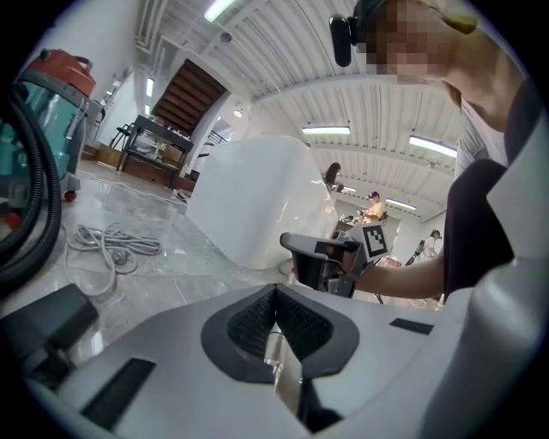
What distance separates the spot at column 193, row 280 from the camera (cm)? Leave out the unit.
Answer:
29.0
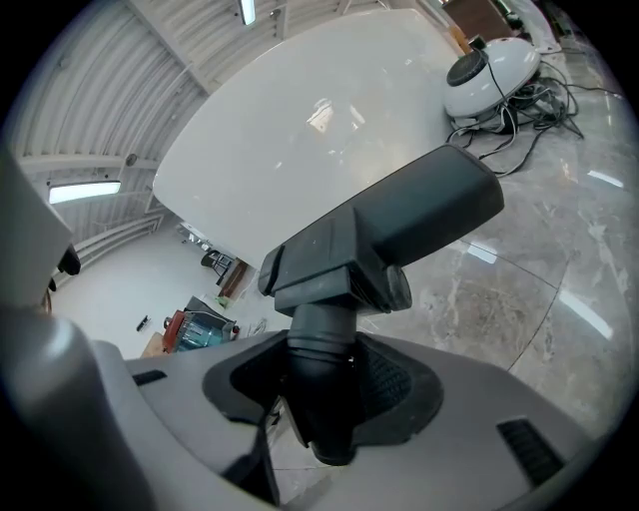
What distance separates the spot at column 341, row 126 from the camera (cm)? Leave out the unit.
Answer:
29.2
